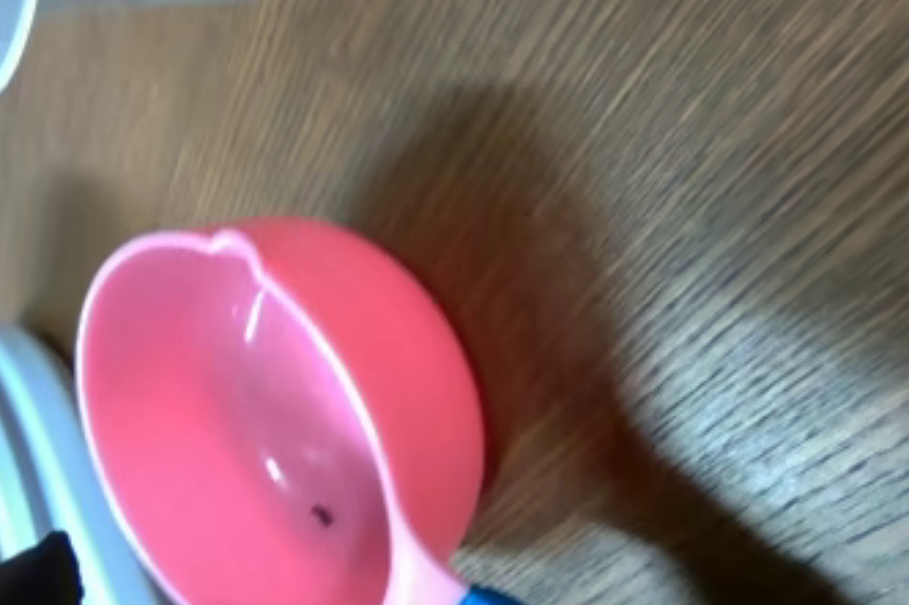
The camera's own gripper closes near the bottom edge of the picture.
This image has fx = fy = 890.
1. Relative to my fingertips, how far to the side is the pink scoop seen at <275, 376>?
left 4.6 centimeters
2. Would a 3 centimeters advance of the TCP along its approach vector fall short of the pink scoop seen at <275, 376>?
yes
